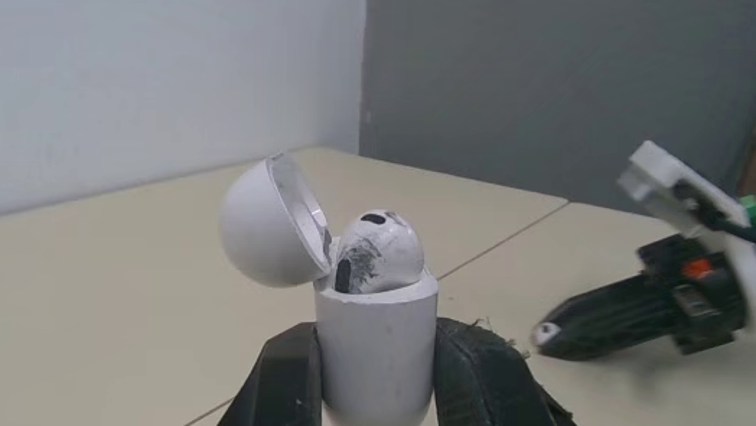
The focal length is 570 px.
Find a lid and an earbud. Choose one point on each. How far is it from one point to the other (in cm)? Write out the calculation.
Lid: pixel (276, 236), depth ≈ 8.2 cm
Earbud: pixel (381, 257), depth ≈ 8.5 cm
Gap in the image plane ≈ 1.6 cm
Depth gap = 8.5 - 8.2 = 0.3 cm
Distance = √(gap in the image plane² + depth gap²) = √(1.6² + 0.3²) = 1.6 cm
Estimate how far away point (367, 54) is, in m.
0.91
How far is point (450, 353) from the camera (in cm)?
8.3
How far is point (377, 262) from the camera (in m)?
0.08
